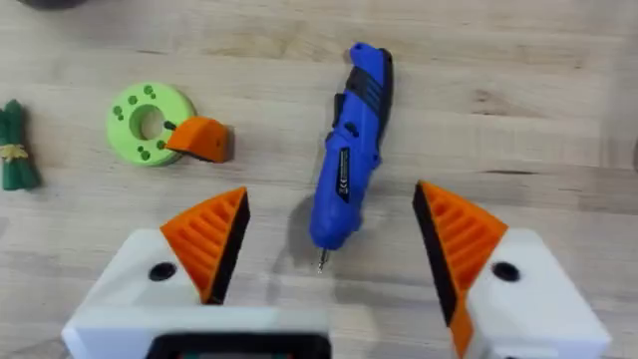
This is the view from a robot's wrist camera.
**Question:** The dark-green vegetable seen at x=15, y=145 — depth? Answer in millimetres. Leave out the unit.
**Answer:** 386

**Question:** Does the blue screwdriver seen at x=351, y=150 fall at a range of less than 780 millimetres from the camera? Yes or no?
**Answer:** Yes

**Question:** How far back from the lens is the point at x=263, y=68? Answer in millimetres. Leave out the unit.
**Answer:** 397

**Question:** Report the depth value at the green disc seen at x=148, y=122. Answer in millimetres. Leave out the unit.
**Answer:** 395

**Question:** how far between the dark-green vegetable seen at x=15, y=145 and the green disc seen at x=148, y=122
Answer in millimetres. Leave out the unit.
**Answer:** 139

